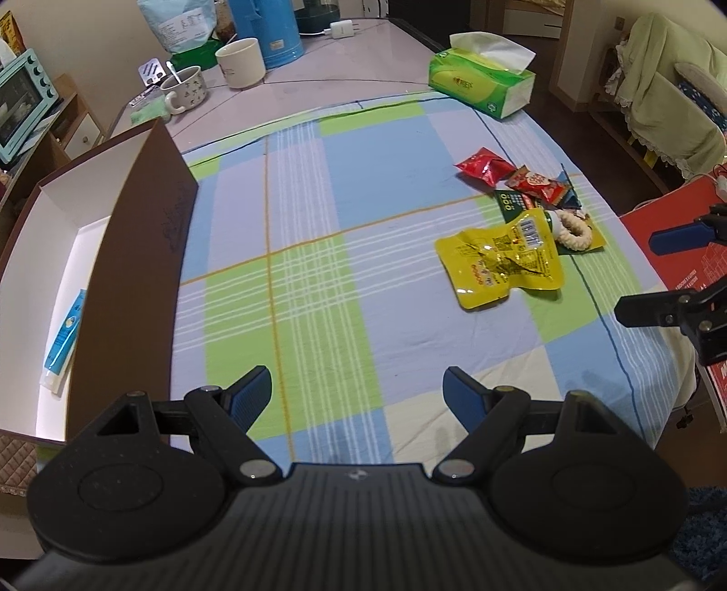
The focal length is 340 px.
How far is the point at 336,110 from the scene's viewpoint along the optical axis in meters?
0.45

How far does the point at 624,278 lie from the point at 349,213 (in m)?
0.31

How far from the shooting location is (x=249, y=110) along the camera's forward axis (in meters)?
0.49

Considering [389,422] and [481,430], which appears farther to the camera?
[389,422]

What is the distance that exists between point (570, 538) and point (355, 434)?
22.3 cm

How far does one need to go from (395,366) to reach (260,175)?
0.29 meters

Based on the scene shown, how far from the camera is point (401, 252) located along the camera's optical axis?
0.32 m

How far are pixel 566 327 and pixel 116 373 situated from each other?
0.38m

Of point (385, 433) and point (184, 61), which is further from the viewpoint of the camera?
point (184, 61)

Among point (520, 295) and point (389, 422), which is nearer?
point (389, 422)

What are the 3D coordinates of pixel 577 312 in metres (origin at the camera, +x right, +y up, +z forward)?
(0.207, -0.022, 0.270)

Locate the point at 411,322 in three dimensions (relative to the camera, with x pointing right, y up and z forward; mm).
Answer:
(46, -28, 284)

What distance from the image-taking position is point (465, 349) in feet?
0.88

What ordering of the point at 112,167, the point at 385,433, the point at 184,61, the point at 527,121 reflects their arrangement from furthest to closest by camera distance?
1. the point at 184,61
2. the point at 527,121
3. the point at 112,167
4. the point at 385,433

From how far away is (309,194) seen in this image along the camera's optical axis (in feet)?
1.21

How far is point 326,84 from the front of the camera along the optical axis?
507mm

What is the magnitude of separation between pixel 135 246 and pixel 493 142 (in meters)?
0.43

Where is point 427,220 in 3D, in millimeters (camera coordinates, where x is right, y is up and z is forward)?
(71, 71, 336)

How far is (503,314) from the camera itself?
279 millimetres

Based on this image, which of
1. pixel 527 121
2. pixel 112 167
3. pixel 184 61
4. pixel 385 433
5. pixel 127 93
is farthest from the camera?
pixel 127 93

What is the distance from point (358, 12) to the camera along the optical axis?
100.5 centimetres

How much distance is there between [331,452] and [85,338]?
0.663 feet

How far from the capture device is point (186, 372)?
281 mm
